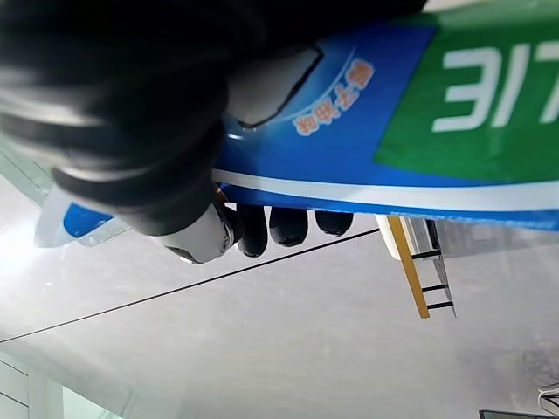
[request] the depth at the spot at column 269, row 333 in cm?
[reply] about 73.0cm
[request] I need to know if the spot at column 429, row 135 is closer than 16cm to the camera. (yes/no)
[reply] yes
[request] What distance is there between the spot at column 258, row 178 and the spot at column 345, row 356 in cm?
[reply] about 77.6cm
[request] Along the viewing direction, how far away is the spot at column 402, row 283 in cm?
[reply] about 56.3cm
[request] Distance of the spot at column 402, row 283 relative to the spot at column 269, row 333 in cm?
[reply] about 36.0cm
